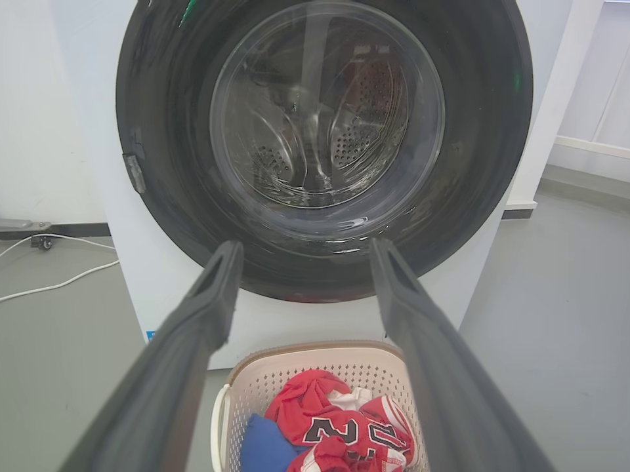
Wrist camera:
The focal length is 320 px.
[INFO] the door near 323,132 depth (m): 0.461
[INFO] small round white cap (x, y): can't see any small round white cap
